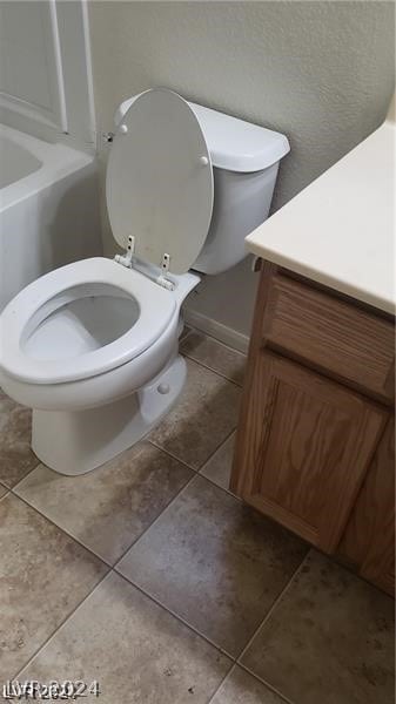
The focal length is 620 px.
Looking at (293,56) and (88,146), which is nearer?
(293,56)

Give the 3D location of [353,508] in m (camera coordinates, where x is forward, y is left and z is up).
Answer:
(1.17, -0.29, -0.30)

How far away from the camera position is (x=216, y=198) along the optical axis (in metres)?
1.40

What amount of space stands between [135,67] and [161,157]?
13.4 inches

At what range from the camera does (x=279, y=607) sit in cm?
136

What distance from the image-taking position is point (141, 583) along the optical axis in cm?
139

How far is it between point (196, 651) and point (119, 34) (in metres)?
1.46

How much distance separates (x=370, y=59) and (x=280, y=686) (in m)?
1.27

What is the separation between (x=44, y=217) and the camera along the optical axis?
175 centimetres

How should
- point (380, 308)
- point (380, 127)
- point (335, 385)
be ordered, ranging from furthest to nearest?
1. point (380, 127)
2. point (335, 385)
3. point (380, 308)

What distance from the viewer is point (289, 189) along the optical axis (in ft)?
4.91

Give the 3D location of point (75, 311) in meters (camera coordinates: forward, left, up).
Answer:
(1.60, 0.32, 0.11)

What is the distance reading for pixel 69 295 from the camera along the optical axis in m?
1.54

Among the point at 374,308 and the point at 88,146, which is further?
the point at 88,146

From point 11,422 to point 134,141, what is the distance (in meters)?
0.83

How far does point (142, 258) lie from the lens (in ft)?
5.11

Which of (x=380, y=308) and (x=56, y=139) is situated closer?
(x=380, y=308)

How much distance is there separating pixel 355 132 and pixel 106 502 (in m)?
1.04

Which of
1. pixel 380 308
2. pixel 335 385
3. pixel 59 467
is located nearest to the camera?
pixel 380 308

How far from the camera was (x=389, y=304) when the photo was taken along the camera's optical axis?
84cm

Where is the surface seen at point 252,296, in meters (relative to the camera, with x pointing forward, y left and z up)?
(1.76, -0.15, 0.16)

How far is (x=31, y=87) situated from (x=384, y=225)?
4.14 ft

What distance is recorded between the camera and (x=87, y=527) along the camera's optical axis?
149 centimetres
